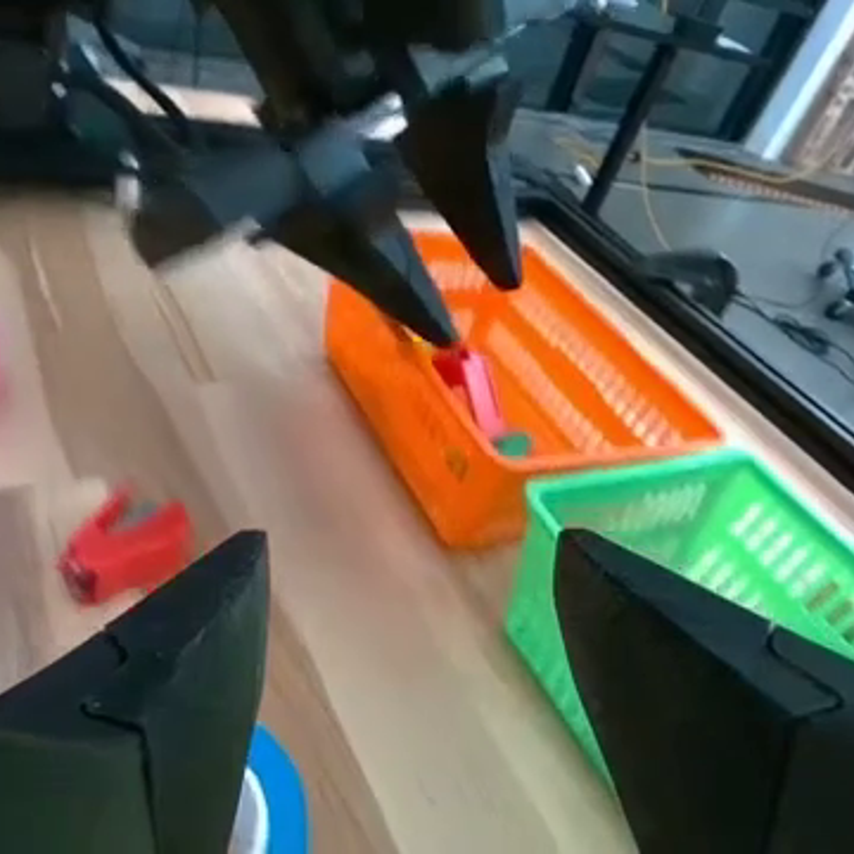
(1) Suppose the red staple remover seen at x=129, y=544 leans over sideways onto the blue tape roll. Which side of the red staple remover should be propped, right or left, camera's view?
Solution: Right
(2) Sweeping the gripper from the image's right edge toward its left edge, which object does it meet first, the red staple remover or the blue tape roll?
Solution: The blue tape roll
(3) Which is nearer to bumping into the bottom border of the picture: the red staple remover or the blue tape roll?
Solution: The blue tape roll
